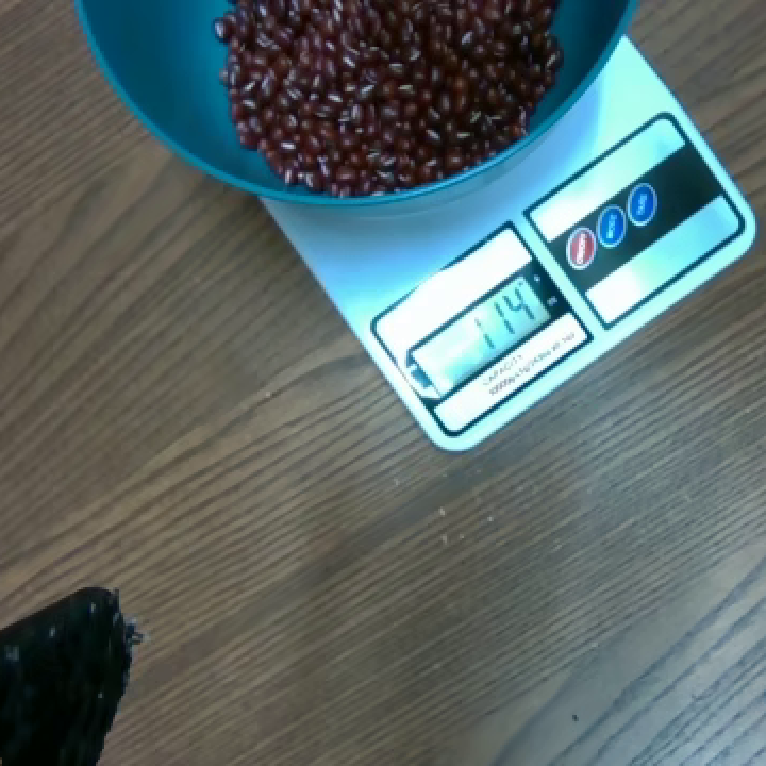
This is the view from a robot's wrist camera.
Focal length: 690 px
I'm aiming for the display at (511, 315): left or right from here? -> right
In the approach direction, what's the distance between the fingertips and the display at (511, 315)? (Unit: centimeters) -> about 18.2 cm
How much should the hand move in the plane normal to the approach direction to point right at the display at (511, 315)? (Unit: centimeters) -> 1.8 cm to the right; 2.2 cm down
